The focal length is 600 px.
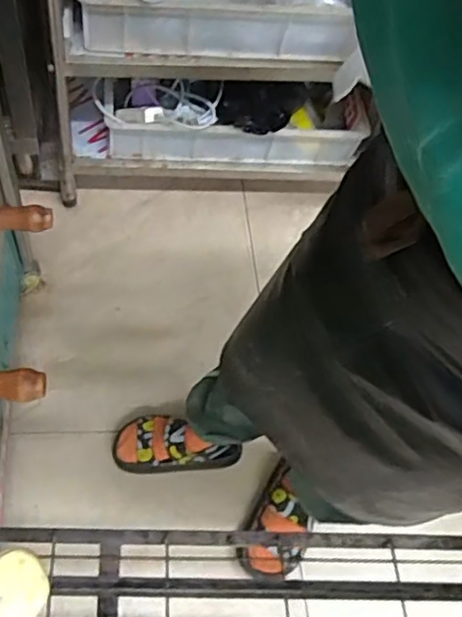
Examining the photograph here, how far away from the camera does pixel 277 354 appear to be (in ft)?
2.687

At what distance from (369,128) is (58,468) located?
101.8 centimetres

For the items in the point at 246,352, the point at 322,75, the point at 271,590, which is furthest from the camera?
the point at 322,75

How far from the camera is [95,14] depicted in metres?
1.000

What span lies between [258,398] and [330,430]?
0.149 m

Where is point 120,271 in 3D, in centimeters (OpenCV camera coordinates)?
(-27.6, -9.2, 144.3)

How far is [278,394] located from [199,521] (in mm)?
500

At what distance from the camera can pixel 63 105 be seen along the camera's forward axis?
121.6 centimetres

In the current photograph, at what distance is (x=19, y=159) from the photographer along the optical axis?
57.69 inches

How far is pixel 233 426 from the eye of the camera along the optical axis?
1.112 m

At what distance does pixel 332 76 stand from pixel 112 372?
781mm

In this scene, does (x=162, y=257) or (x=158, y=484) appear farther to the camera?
(x=162, y=257)

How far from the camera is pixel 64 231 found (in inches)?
56.58

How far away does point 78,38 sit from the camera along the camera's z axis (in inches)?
43.42

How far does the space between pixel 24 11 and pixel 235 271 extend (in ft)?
2.540

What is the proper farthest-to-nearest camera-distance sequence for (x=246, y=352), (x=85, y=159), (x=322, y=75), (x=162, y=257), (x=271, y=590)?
(x=162, y=257), (x=85, y=159), (x=322, y=75), (x=246, y=352), (x=271, y=590)

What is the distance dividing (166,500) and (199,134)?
31.23 inches

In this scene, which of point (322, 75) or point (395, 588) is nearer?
point (395, 588)

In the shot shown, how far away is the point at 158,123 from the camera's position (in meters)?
1.275

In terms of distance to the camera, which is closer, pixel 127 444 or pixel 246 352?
pixel 246 352

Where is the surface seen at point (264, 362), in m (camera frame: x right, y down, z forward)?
(0.040, 0.071, 0.862)

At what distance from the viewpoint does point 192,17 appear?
3.370 feet

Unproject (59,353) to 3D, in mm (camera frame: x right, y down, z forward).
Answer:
(-389, 99, 1312)
